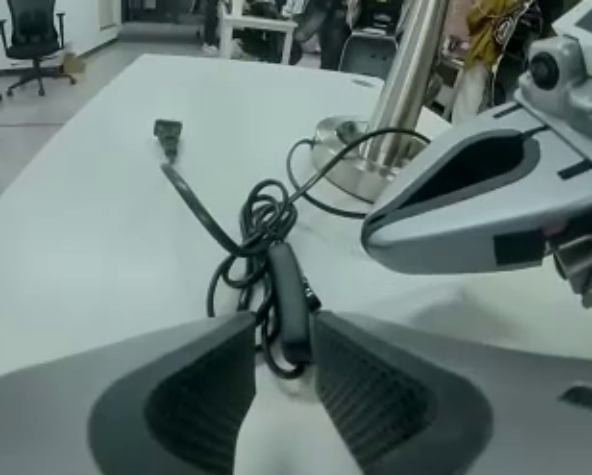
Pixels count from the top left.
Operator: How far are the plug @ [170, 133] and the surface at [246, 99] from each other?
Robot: 7.4 inches.
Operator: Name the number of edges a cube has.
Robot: Twelve edges
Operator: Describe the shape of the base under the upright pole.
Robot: The base is round and flat, like a disc.
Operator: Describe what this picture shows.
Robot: A robot's gripper jaws are near a bundled black cable on a white table, with another gripper and a metal pole to the right and people and chairs in the background.
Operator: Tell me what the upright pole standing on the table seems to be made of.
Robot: Shiny, silvery metal
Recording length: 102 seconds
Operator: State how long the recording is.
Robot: The recording is 102 seconds long.
